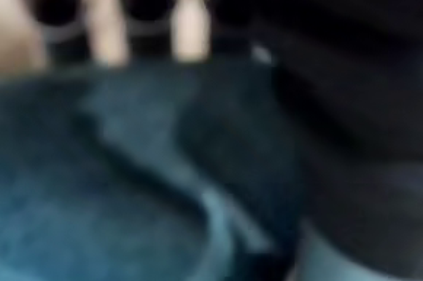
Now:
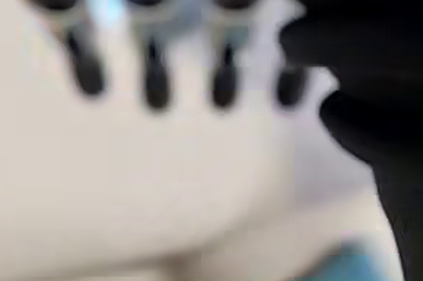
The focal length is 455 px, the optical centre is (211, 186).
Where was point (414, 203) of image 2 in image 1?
on the gripper
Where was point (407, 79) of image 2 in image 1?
on the gripper
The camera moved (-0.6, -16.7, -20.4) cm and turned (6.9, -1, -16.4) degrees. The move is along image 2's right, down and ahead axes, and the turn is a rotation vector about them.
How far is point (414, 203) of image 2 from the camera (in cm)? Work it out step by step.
Match in image 1: it moves with the camera, so can't triangulate
Estimated depth: about 8.7 cm
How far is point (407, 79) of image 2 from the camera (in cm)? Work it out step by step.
Match in image 1: it moves with the camera, so can't triangulate
Estimated depth: about 6.7 cm
